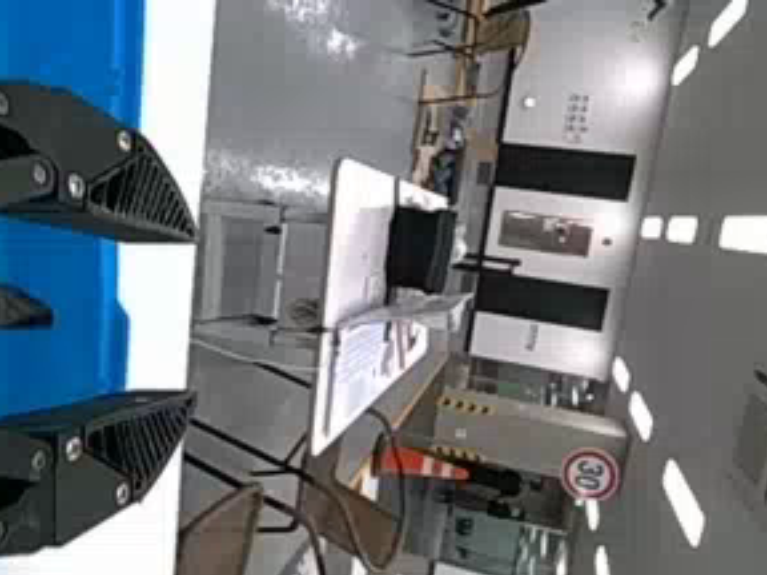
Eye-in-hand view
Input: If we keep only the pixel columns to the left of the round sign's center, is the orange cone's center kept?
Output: yes
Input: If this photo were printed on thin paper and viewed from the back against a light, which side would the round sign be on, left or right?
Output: left
